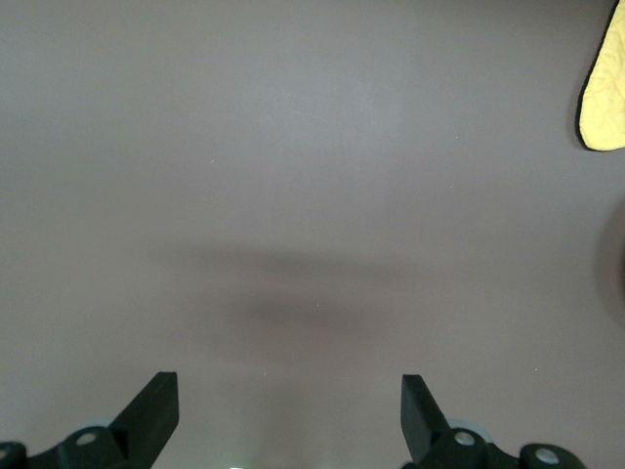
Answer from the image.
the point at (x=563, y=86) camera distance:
55.3 cm
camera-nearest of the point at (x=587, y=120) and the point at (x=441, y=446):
the point at (x=441, y=446)
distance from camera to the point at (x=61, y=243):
59.5 cm
